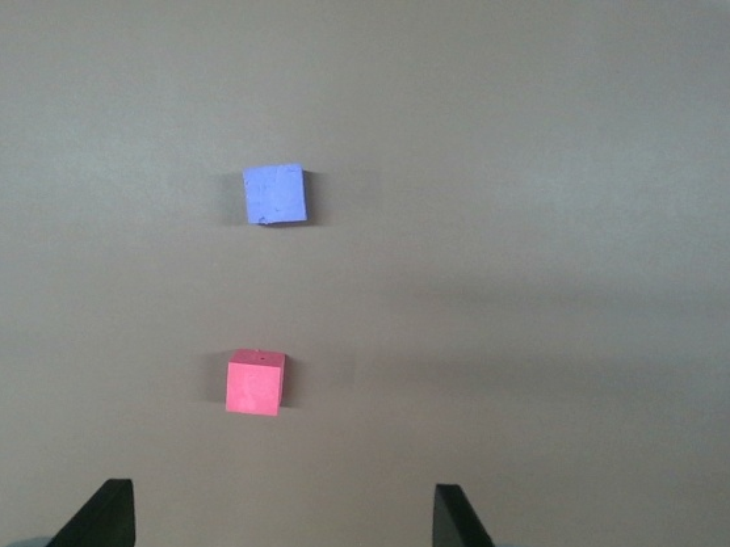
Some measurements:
Query: the purple-blue block how wide
I need it in cm.
Result: 6.1cm.
Query: the pinkish-red cube how wide
I need it in cm.
Result: 6.1cm.
Query: What's the camera's distance to the purple-blue block? I need it in cm.
Result: 53.7cm.
